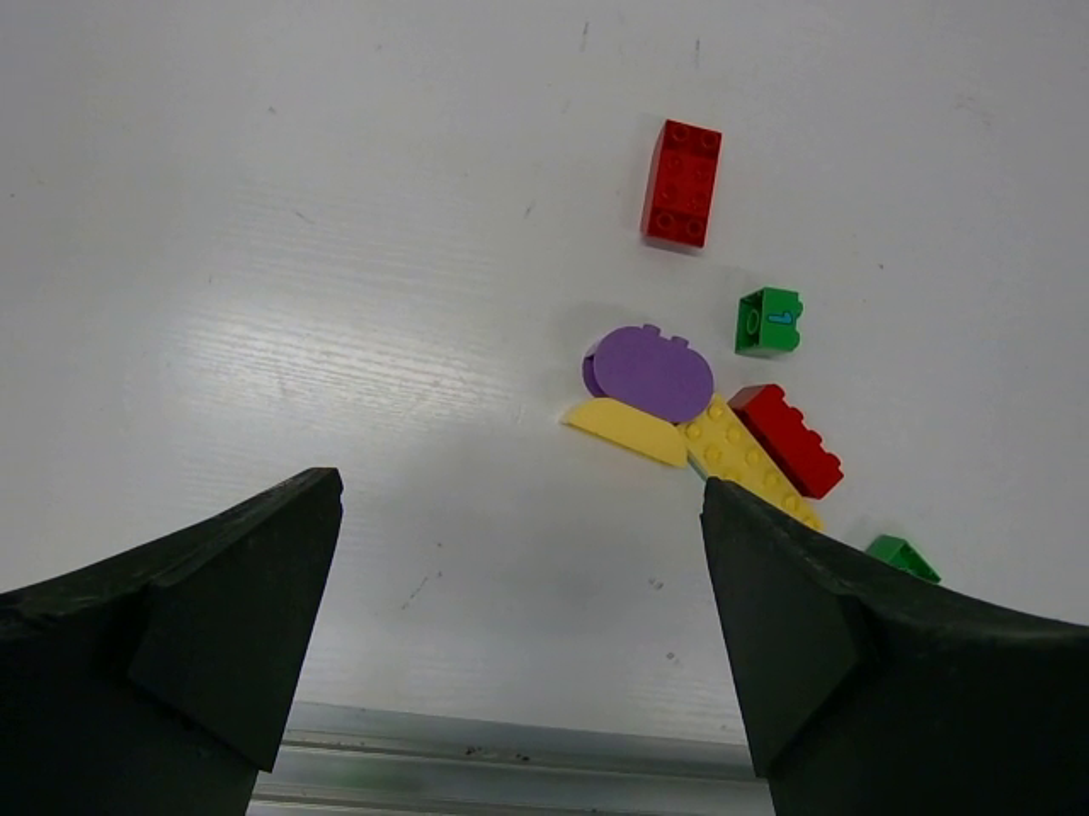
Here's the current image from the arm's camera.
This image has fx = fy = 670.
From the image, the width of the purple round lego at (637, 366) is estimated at 4 cm.
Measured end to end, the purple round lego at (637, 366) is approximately 6 cm.
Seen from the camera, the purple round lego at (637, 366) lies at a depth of 33 cm.
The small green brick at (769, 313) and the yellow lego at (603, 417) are 10 cm apart.
